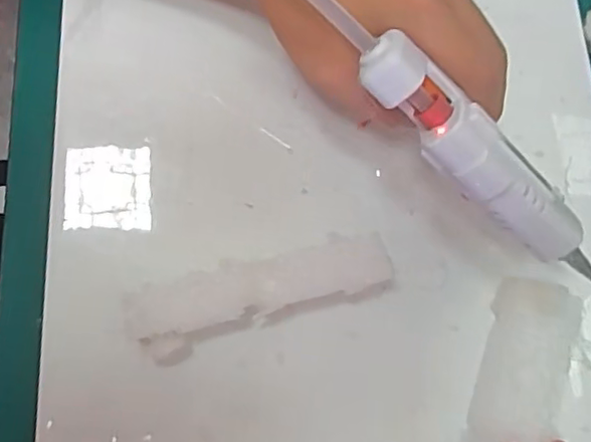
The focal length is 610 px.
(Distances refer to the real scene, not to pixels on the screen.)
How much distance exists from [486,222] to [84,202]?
0.695ft

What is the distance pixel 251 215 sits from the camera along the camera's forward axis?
0.318 metres

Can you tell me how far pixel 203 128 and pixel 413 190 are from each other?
11.8cm

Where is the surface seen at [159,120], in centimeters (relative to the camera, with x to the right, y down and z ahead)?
(-7.6, -5.7, 32.8)

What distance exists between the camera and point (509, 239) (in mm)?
332

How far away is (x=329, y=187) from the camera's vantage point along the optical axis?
32.6 centimetres

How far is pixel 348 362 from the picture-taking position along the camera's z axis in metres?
0.313

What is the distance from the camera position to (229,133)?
0.328 metres

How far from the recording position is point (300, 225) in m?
0.314

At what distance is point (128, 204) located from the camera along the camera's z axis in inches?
12.48

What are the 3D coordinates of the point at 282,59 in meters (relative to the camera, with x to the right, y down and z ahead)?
(-0.008, -0.092, 0.333)

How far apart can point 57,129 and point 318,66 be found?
15.1 centimetres

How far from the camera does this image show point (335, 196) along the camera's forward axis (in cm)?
32.4

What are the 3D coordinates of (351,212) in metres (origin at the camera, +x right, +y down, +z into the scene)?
(0.028, -0.006, 0.320)

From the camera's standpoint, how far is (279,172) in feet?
1.069

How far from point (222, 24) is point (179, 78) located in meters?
0.040

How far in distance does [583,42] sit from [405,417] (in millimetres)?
228
